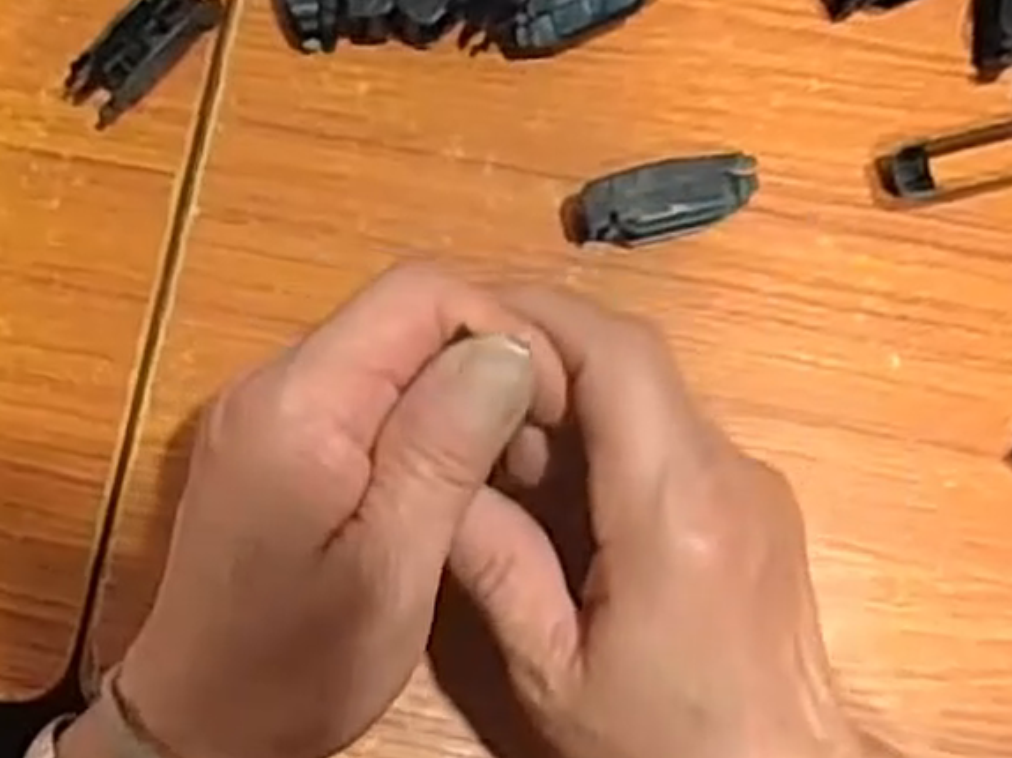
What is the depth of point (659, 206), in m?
0.345
